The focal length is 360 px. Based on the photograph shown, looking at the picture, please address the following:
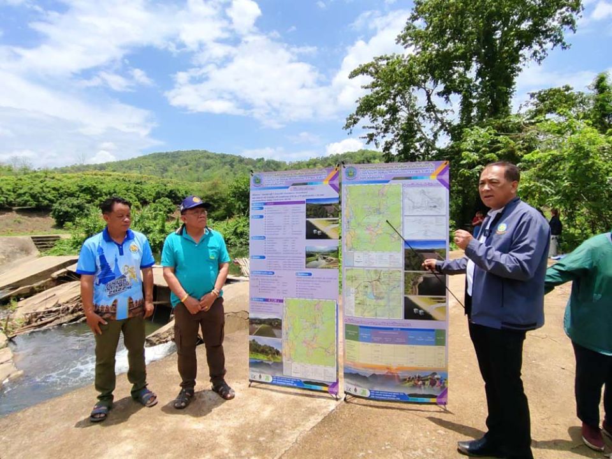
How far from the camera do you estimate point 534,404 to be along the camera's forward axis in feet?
9.64

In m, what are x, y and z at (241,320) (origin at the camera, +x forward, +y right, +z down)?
(5.89, -1.05, 1.48)

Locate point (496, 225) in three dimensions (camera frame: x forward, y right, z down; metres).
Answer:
(2.16, 1.13, -0.02)

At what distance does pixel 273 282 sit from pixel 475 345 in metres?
1.65

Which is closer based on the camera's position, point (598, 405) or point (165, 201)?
point (598, 405)

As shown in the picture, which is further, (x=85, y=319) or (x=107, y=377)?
(x=85, y=319)

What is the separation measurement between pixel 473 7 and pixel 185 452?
18948 mm

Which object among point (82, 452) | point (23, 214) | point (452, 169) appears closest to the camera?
point (82, 452)

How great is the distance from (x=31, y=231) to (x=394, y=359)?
34.1 metres

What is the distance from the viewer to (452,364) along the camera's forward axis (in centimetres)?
379

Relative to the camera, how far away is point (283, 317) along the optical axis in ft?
10.5

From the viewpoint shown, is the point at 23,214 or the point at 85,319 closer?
the point at 85,319

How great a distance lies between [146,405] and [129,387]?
1.94ft

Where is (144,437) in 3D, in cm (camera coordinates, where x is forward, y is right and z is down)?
(257, -114, 147)

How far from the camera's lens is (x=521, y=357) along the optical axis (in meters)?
2.04

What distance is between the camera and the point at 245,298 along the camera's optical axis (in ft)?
21.4

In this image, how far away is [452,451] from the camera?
7.61 ft

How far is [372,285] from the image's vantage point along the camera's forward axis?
2910mm

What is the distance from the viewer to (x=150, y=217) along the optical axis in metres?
25.1

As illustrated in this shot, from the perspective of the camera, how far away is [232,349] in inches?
175

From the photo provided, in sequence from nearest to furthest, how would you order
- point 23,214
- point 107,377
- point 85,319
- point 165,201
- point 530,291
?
point 530,291, point 107,377, point 85,319, point 23,214, point 165,201

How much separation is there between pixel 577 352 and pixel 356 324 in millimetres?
1480

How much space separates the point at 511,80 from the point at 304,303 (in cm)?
1787
